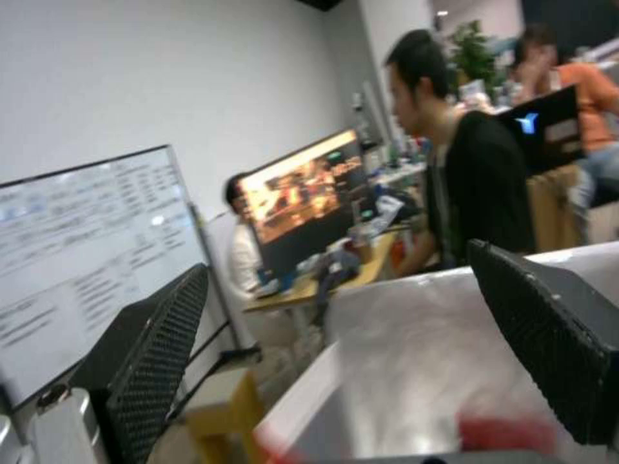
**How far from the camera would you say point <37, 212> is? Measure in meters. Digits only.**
1.883

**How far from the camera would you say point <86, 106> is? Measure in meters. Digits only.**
2.294

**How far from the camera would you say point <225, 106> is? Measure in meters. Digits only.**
3.483

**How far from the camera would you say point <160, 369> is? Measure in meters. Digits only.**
0.087

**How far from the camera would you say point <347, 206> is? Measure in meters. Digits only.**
1.513

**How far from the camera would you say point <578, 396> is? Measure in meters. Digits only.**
0.072

